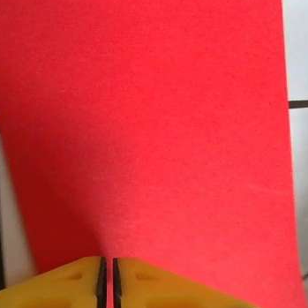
Kindly provide the distance between the sheet located at (142, 109) and pixel (140, 191).
0.024 metres.
Work out how far the sheet located at (142, 109) is from the camera's viewpoint.
0.099 metres.
Tell me how much more distant pixel (304, 199) is than pixel (252, 138).
0.086 metres.
Please determine how far apart pixel (252, 138) and pixel (304, 199) are.
0.105 metres.
Work out how far pixel (133, 130) is from the camera's viewpoint.
0.099 metres.
how far is pixel (53, 245) from pixel (133, 130) in real life
0.038 metres.
